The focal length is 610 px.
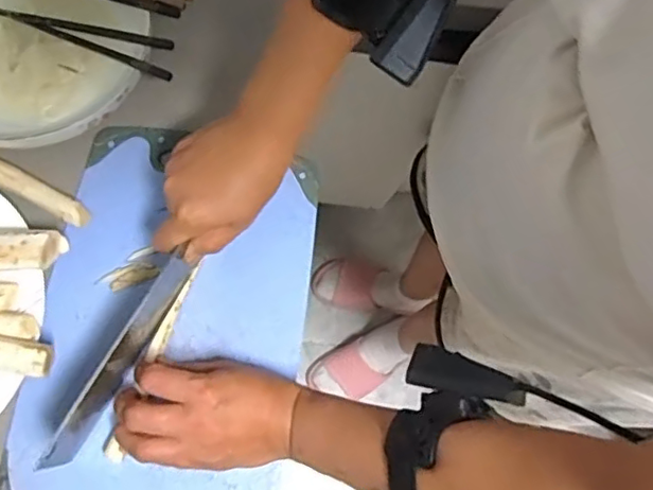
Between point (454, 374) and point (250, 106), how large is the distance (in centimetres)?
22.4

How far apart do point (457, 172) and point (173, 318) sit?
0.25 meters

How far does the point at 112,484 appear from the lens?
47.5 centimetres

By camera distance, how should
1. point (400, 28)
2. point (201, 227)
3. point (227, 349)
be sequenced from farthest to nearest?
point (227, 349) → point (201, 227) → point (400, 28)

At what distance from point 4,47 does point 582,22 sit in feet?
1.59

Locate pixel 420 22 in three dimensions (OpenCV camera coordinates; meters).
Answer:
(0.059, -0.142, 0.381)

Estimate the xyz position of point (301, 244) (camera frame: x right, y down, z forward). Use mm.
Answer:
(-24, -2, 535)

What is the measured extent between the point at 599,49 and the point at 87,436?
0.44 metres

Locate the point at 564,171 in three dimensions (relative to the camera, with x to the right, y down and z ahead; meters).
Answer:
(0.121, -0.039, 0.323)

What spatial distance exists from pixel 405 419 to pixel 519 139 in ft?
0.61

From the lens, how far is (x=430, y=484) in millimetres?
365

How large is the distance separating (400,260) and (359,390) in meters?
0.29

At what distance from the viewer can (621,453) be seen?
1.075 ft

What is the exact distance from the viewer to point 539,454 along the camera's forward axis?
13.62 inches

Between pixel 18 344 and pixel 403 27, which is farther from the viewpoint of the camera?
pixel 18 344

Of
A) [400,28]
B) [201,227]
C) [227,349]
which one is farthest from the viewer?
[227,349]

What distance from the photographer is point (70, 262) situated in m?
0.50

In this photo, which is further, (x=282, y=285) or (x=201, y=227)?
(x=282, y=285)

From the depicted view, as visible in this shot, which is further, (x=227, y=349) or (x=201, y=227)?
(x=227, y=349)

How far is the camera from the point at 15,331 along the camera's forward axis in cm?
45.2

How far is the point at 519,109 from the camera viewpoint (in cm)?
34.9

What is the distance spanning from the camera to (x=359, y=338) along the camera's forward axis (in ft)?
4.15

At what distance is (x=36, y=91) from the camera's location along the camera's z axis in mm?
516
